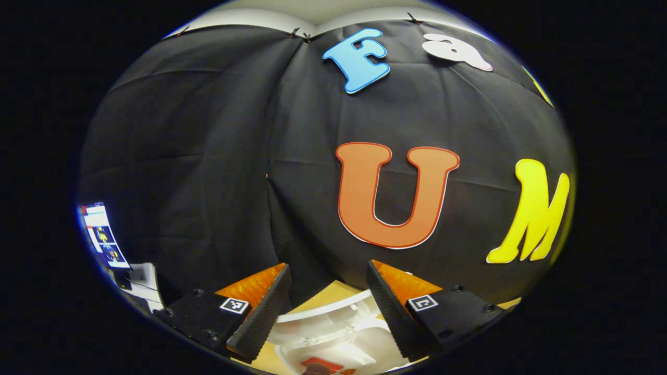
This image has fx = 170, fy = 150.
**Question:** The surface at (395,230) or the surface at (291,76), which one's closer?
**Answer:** The surface at (395,230)

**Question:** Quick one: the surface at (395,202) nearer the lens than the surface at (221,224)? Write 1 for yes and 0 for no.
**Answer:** 1

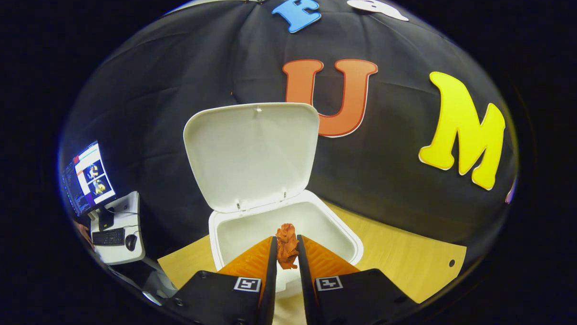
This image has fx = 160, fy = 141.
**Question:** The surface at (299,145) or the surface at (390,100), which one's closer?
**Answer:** The surface at (299,145)

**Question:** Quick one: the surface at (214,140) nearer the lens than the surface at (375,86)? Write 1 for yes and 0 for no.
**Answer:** 1

